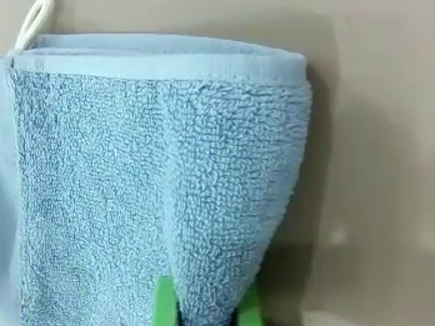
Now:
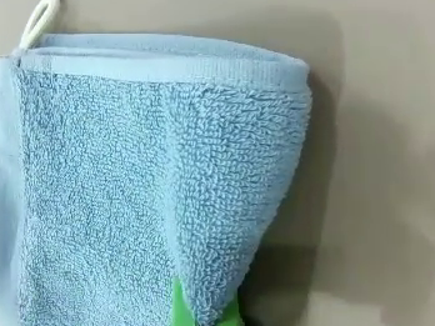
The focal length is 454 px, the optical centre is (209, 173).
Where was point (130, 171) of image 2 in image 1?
[122, 171]
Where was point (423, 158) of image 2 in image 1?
[423, 164]
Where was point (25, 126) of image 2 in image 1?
[20, 127]
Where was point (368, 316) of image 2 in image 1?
out of view
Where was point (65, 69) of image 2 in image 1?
[58, 68]
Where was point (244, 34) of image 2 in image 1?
[239, 35]
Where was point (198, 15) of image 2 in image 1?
[193, 16]
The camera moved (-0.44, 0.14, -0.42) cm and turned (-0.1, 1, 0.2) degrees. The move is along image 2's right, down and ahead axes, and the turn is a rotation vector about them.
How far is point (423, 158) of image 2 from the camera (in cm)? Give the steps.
In image 1: (423, 164)
Lens distortion: too large to triangulate
Depth by eye ≈ 11.6 cm
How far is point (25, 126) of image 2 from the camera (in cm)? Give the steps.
In image 1: (20, 127)
Lens distortion: too large to triangulate
Depth by eye ≈ 18.4 cm
